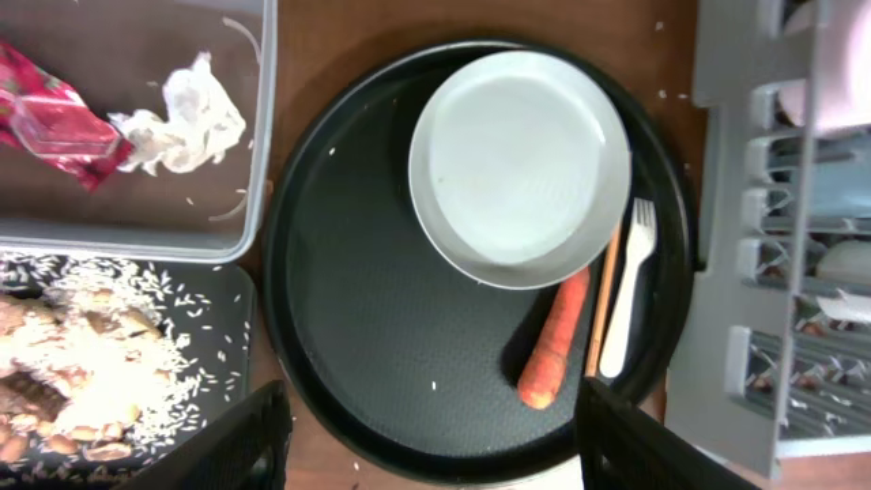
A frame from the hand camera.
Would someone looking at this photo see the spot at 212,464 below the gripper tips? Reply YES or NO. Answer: YES.
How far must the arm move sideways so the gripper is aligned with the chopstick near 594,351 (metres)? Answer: 0.139 m to the right.
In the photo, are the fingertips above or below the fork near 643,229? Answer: Below.
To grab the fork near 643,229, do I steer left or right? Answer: Right.
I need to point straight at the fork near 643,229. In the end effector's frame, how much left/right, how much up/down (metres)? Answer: 0.181 m to the right, 0.085 m down.
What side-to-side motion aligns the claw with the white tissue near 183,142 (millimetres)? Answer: 170 mm to the left.
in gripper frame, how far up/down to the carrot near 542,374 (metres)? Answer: 0.178 m down.
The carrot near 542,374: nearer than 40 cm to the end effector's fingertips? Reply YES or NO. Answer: YES.
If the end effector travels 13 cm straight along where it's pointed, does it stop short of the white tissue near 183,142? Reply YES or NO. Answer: YES.
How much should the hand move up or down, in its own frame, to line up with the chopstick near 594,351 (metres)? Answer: 0.183 m down.
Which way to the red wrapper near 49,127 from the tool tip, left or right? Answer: Left.
